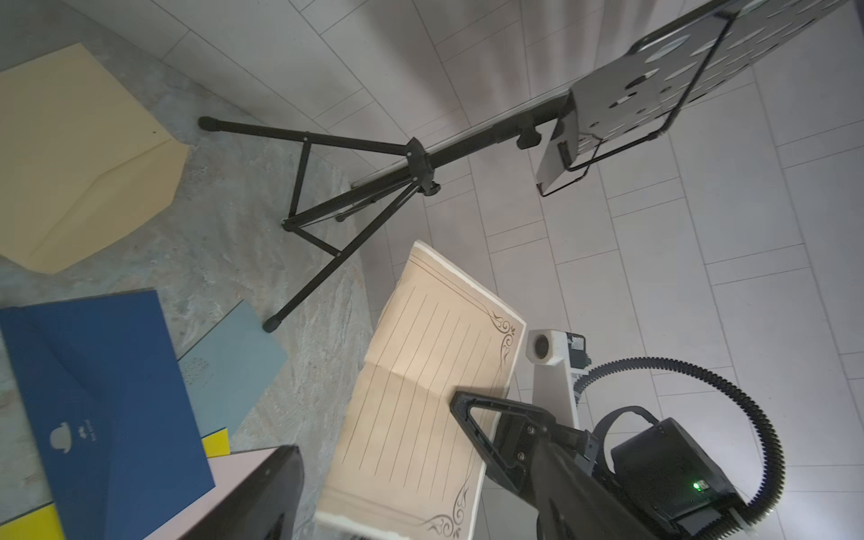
If only the navy envelope at (91, 351) can be moved, which way, left or right, should it go in the camera image to line up with the gripper?

right

Splitting the photo into two halves along a vertical line through the gripper, is the yellow envelope at (91, 160) found in the left or right part?

left

If the navy envelope at (91, 351) were nudged away from the picture's centre line, which way would it travel, left or right?

left

